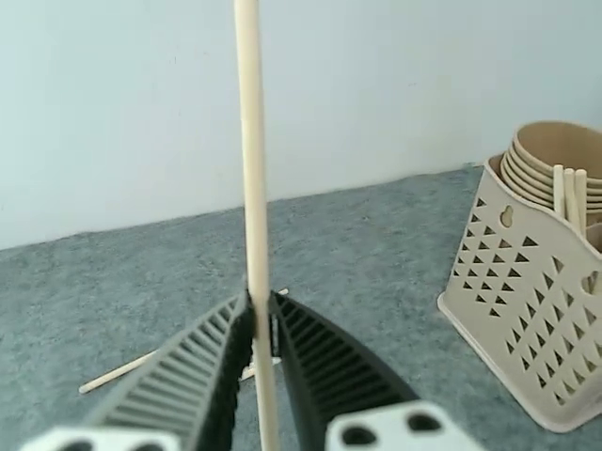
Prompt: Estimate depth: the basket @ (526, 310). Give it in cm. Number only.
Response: 29.6

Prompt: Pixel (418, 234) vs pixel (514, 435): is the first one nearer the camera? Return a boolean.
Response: False

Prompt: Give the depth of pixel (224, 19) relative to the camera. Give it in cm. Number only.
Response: 38.5

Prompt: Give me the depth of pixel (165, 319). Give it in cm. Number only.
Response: 38.5

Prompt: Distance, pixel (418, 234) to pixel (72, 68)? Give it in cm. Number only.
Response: 38.0

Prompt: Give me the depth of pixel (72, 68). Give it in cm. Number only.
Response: 37.1

